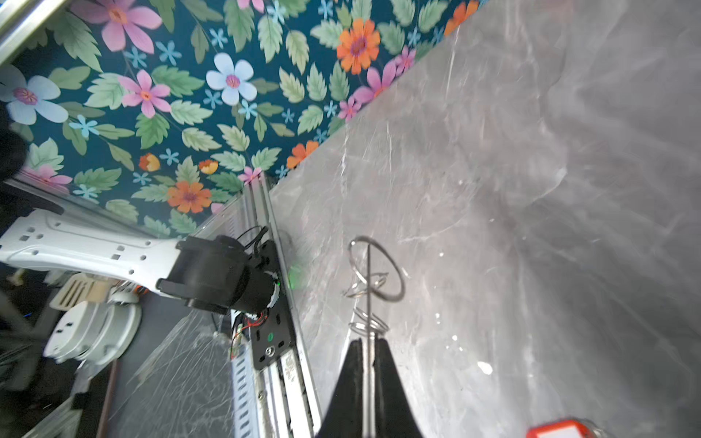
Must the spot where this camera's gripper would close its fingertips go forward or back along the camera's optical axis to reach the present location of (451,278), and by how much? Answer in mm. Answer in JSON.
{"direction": "forward", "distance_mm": 203}

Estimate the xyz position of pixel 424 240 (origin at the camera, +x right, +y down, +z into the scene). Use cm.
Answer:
(7.8, 3.7, 33.6)

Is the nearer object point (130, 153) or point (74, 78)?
point (74, 78)

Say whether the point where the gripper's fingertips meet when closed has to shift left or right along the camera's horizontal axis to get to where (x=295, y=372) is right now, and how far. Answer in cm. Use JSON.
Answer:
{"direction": "left", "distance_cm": 9.5}

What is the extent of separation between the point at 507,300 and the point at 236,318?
0.410 metres

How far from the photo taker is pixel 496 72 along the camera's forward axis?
42.1cm

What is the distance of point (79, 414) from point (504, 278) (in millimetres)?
795

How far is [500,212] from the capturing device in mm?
307

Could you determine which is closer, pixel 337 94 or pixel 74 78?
pixel 74 78

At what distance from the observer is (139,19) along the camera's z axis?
0.391m

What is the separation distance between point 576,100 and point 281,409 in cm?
54.3

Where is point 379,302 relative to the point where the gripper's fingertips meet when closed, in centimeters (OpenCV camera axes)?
(1.7, 6.2, 23.0)

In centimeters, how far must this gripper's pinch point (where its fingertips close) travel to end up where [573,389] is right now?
23.0

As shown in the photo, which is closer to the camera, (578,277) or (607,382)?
(607,382)

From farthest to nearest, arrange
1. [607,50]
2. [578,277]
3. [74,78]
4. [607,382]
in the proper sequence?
1. [74,78]
2. [607,50]
3. [578,277]
4. [607,382]

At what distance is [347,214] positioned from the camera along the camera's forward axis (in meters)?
0.423

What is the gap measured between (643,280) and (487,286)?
5.06 inches

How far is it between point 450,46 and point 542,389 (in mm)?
556

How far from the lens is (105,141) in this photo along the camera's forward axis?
0.460 m

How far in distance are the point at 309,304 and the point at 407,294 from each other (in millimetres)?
154

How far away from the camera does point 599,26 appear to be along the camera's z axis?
1.216ft

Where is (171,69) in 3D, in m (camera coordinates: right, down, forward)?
(-0.354, -0.239, 0.441)

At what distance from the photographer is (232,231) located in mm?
558

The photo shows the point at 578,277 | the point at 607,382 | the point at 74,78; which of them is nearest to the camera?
the point at 607,382

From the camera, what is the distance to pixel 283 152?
0.620 metres

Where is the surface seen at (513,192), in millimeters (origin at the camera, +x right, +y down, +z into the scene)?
(184, -22, 311)

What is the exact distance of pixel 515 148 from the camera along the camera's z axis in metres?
0.338
